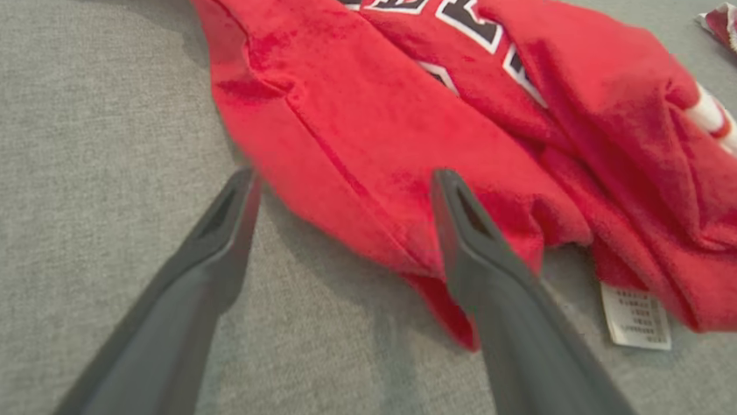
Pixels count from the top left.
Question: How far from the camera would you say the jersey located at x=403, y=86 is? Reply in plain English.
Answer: Roughly 14.8 centimeters from the viewpoint.

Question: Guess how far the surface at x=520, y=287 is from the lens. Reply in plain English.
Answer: 7.6 centimeters from the camera.

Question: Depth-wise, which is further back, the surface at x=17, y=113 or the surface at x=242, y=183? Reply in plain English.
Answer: The surface at x=17, y=113 is further.

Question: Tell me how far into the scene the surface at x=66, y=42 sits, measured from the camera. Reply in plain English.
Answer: About 16.5 centimeters from the camera.

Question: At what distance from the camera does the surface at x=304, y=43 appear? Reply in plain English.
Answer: The camera is 15.3 centimeters from the surface at x=304, y=43.

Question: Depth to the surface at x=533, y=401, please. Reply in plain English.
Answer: Roughly 6.5 centimeters.

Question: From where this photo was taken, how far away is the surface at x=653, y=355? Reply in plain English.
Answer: It's about 15.6 centimeters away.

